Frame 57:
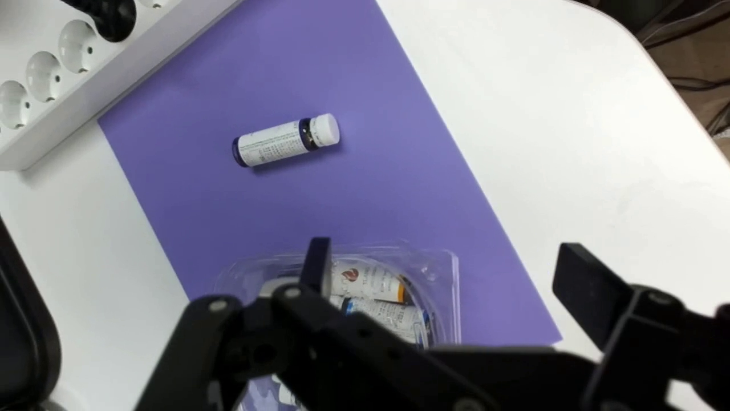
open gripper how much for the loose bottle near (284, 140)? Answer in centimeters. 2.4
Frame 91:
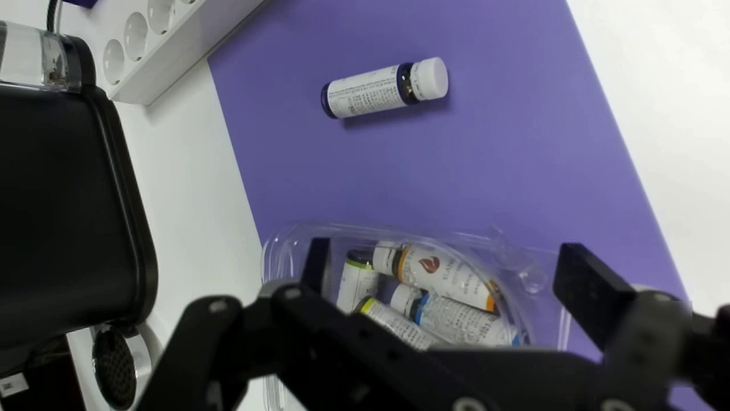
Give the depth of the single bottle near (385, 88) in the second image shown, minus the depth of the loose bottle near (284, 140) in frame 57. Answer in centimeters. -5.6
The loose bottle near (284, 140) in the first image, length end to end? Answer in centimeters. 8.1
